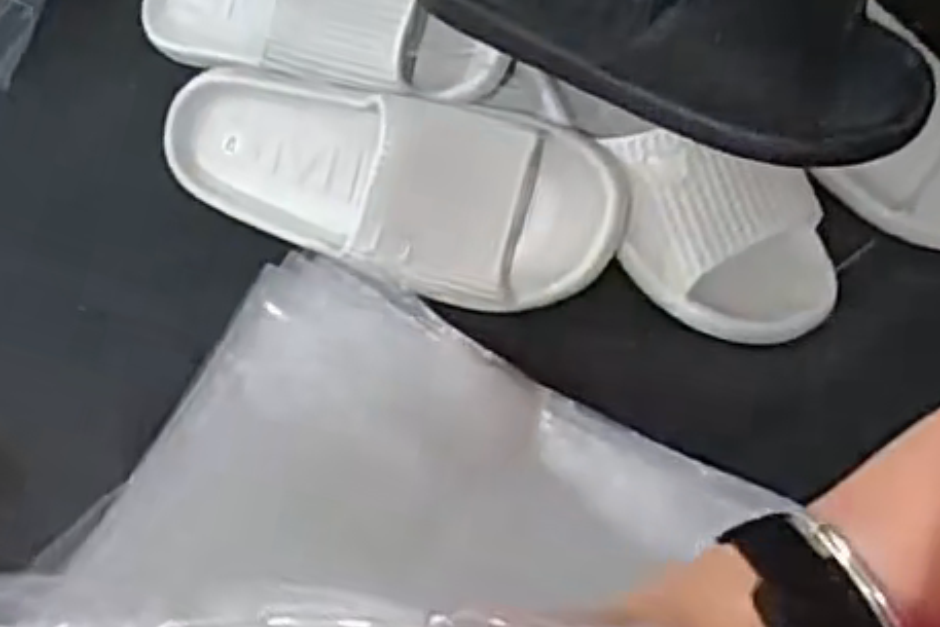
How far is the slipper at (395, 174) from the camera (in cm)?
66.6
